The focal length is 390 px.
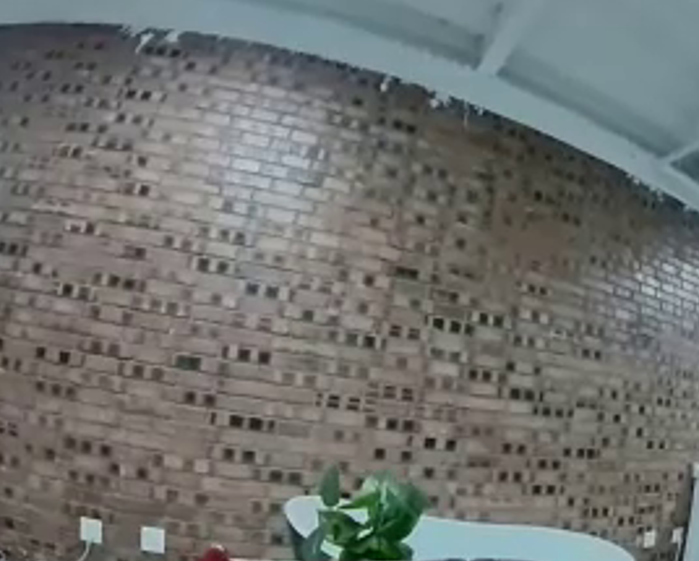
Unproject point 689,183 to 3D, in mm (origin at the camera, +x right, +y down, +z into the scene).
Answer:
(2342, -825, 2167)

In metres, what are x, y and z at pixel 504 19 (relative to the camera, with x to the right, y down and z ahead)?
(0.734, -1.450, 1.902)

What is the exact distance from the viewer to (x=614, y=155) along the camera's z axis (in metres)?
2.15

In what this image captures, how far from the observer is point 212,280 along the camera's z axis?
1689 millimetres

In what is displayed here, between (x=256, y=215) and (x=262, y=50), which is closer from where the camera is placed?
(x=256, y=215)

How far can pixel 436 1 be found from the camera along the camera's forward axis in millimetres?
2055

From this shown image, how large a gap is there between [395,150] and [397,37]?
99.5cm

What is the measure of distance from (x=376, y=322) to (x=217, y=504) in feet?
3.27

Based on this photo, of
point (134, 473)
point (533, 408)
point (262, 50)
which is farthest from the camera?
point (262, 50)

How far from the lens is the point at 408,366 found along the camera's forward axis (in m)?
1.66

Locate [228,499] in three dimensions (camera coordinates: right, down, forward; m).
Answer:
(-0.527, 0.842, 1.471)

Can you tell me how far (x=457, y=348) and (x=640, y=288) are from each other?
1.28 metres

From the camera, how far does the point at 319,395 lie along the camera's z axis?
5.243 feet

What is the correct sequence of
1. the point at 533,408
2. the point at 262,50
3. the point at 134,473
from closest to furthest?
the point at 134,473, the point at 533,408, the point at 262,50

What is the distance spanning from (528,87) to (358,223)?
164.3 cm

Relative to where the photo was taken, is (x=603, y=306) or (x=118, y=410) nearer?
(x=118, y=410)

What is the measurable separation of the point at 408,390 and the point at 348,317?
40.2 centimetres

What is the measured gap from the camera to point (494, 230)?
1877 mm

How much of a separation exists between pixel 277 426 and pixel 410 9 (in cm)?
231.6

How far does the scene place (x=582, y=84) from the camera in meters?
2.21

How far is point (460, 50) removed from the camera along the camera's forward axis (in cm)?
231.3

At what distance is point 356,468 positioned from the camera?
153.6 centimetres

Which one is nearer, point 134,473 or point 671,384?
point 134,473
